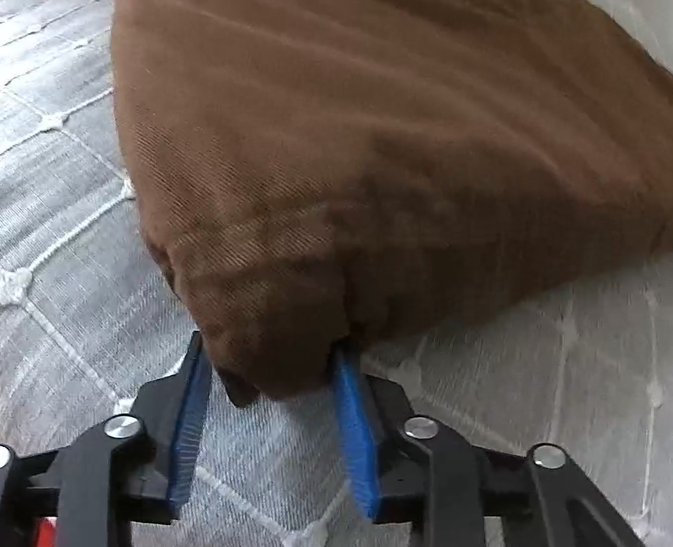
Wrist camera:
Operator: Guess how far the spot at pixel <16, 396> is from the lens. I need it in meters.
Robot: 0.123
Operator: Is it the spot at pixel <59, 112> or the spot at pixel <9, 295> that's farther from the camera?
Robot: spot at pixel <59, 112>
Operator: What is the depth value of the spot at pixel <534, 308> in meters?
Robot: 0.184
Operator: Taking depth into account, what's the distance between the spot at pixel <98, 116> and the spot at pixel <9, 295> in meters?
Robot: 0.102
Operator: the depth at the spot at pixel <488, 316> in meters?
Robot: 0.172
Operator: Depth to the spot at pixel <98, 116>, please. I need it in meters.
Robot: 0.185
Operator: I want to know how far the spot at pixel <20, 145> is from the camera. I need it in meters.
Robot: 0.168
